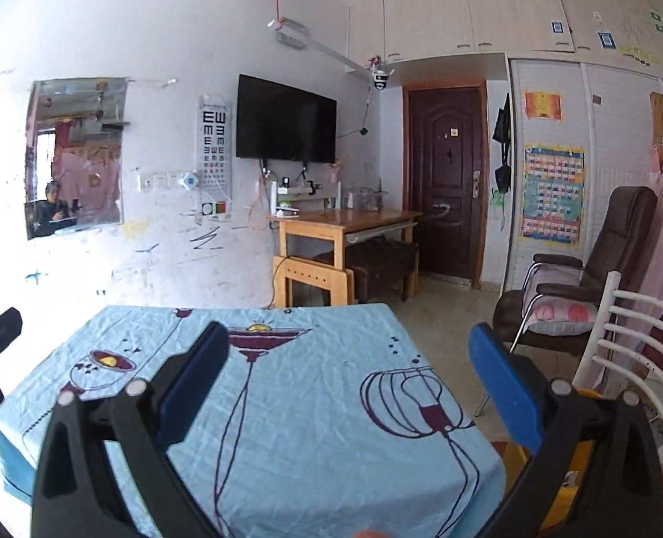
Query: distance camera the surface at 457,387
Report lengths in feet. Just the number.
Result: 4.3
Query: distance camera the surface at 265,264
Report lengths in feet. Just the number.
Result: 6.7
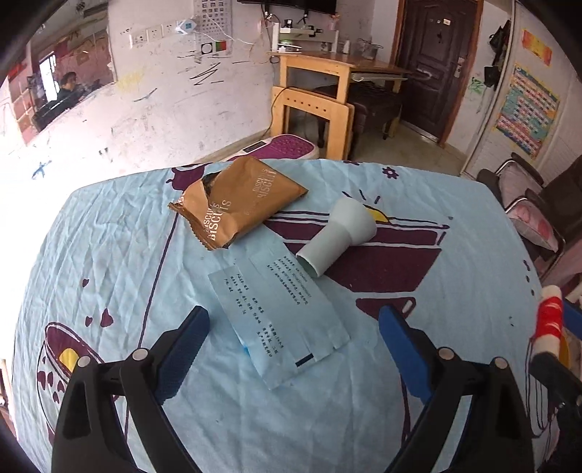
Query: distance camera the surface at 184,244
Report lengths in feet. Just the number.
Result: 0.5
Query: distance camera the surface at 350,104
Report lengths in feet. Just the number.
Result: 3.6
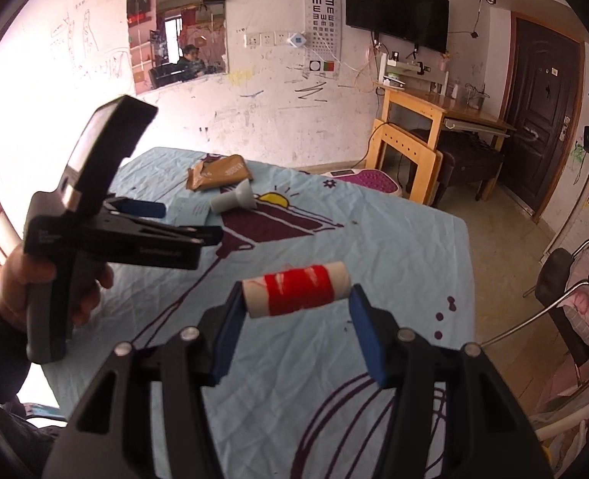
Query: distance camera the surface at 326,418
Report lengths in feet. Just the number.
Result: 0.4
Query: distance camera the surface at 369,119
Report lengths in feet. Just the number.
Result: 5.0
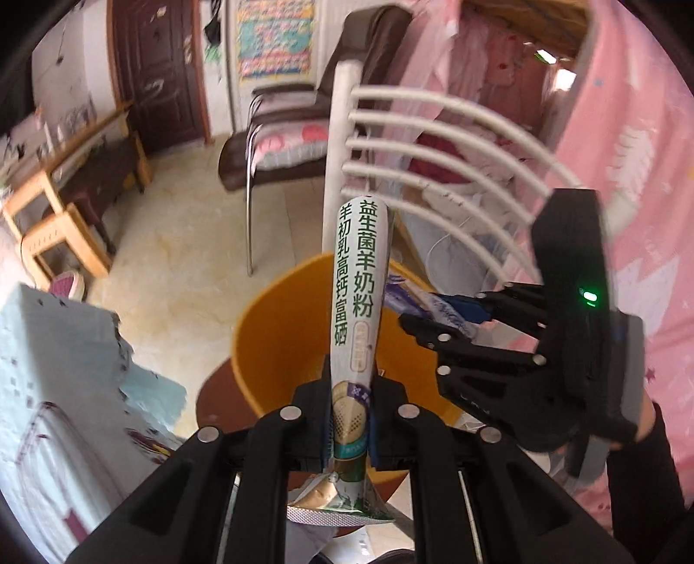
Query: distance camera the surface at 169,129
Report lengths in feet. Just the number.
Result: 5.5
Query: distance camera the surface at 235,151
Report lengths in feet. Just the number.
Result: 2.9
